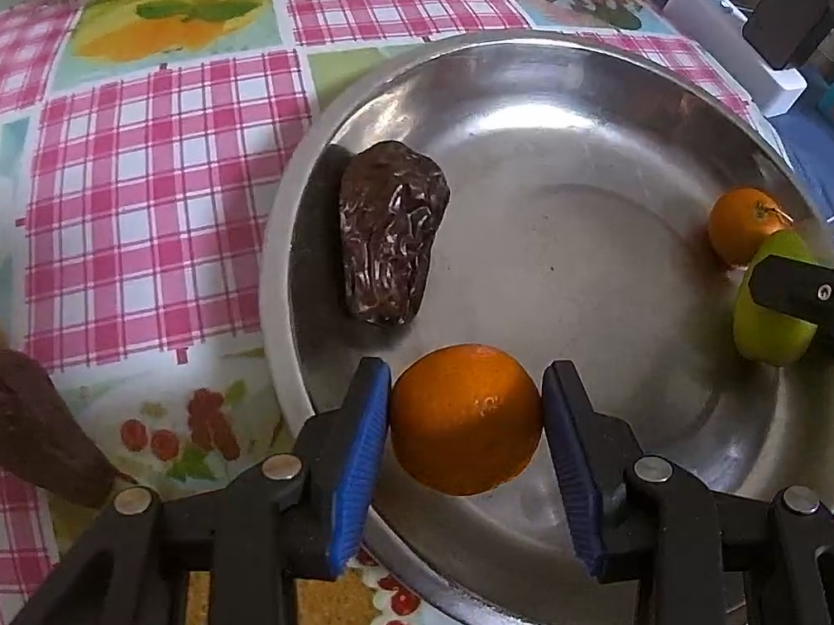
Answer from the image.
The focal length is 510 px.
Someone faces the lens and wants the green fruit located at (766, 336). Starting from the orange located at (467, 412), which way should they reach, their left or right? left
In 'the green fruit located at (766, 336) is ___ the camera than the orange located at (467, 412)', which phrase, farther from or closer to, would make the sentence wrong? closer to
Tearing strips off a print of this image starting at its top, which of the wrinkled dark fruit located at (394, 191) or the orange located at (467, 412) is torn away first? the wrinkled dark fruit
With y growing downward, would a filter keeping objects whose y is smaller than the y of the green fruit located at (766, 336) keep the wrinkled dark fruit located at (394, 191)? yes
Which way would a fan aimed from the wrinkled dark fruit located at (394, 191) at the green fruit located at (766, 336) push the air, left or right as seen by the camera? right
